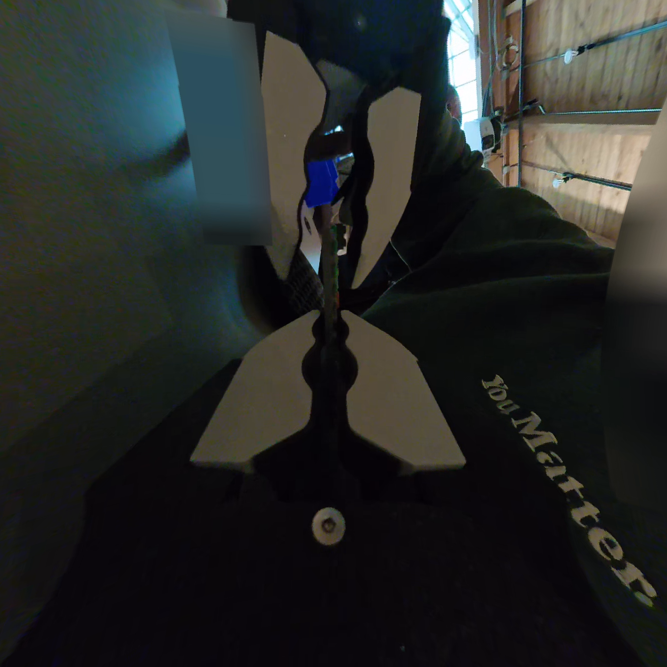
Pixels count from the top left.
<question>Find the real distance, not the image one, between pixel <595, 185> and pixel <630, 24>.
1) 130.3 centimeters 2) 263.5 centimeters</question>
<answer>1</answer>
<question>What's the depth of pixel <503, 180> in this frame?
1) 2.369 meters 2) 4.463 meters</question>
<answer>2</answer>
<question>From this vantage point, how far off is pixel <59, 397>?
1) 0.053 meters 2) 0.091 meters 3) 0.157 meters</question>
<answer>2</answer>
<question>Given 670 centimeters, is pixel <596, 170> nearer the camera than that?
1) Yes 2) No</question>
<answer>1</answer>
